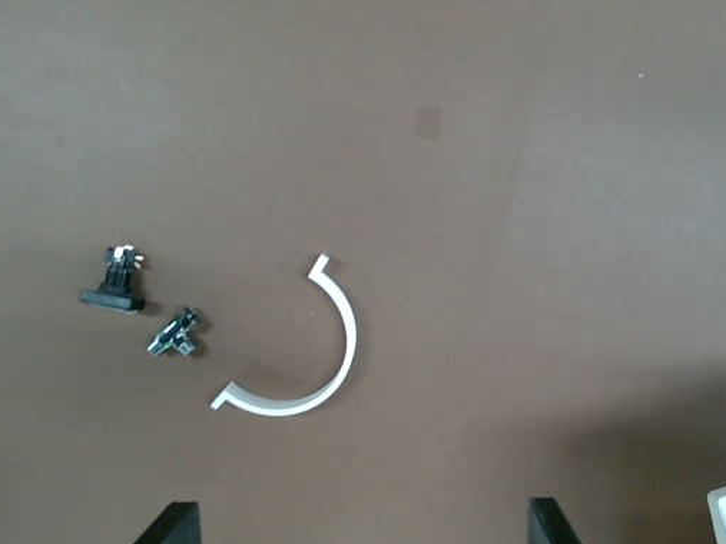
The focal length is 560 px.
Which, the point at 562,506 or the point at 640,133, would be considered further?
the point at 562,506

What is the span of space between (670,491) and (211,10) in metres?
0.693

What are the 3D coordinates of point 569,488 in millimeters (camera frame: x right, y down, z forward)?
(228, 240, 585)

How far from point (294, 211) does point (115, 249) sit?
0.605ft

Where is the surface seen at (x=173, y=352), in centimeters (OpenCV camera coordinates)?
(-19.7, 8.6, 59.2)

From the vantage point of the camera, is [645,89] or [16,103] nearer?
[645,89]

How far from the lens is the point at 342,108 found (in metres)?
0.556

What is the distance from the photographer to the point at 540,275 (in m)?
0.562

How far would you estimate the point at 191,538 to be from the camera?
0.479ft

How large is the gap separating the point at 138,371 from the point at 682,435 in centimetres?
59.0

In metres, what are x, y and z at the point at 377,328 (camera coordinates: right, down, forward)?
(0.016, 0.059, 0.578)

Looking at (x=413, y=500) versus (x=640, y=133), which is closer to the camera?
(x=640, y=133)

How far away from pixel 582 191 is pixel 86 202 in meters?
0.500

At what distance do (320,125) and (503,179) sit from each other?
0.623 ft

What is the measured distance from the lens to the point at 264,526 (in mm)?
608

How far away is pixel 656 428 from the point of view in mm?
572

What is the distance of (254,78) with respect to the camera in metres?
0.558

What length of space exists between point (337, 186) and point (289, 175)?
1.90 inches

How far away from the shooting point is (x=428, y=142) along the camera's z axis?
555 mm

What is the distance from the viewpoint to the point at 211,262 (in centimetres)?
58.0

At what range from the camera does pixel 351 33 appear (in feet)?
1.799
